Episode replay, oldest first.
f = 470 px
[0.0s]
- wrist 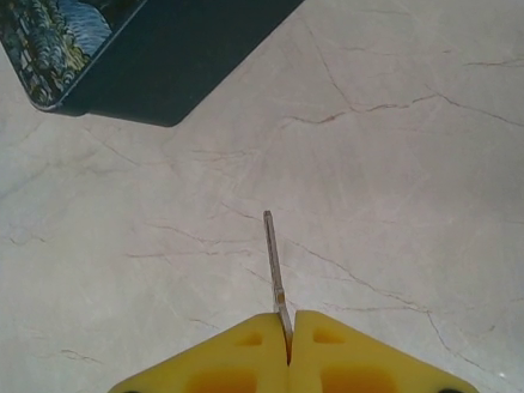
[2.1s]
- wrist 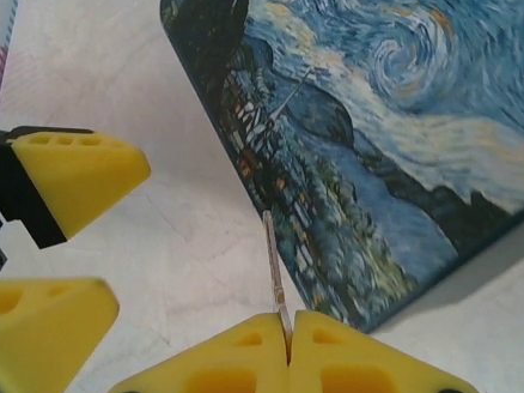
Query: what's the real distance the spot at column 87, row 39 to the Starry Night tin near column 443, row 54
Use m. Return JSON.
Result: {"estimate_m": 0.393}
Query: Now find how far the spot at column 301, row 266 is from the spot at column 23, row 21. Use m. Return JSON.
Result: {"estimate_m": 0.558}
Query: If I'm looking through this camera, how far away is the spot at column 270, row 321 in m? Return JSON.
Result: {"estimate_m": 0.088}
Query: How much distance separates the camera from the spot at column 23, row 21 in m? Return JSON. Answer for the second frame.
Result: {"estimate_m": 0.557}
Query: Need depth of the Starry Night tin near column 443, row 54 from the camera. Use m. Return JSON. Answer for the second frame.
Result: {"estimate_m": 0.118}
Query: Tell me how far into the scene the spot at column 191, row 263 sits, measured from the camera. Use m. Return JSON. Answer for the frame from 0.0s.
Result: {"estimate_m": 0.242}
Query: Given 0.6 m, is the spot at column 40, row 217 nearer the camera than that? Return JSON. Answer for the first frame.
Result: {"estimate": true}
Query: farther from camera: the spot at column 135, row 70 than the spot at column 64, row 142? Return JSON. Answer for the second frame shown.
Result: {"estimate": true}
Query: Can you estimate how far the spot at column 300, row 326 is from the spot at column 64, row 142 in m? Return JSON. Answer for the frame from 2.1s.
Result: {"estimate_m": 0.193}
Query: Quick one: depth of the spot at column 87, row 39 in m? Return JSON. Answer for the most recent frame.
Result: {"estimate_m": 0.432}
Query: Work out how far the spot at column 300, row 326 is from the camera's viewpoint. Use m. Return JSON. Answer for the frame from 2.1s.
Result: {"estimate_m": 0.085}
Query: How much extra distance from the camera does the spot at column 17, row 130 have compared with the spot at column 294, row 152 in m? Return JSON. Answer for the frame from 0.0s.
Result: {"estimate_m": 0.095}
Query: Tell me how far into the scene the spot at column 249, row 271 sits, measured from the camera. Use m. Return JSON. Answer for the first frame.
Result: {"estimate_m": 0.226}
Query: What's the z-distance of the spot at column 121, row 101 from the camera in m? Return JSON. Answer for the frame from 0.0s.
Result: {"estimate_m": 0.198}
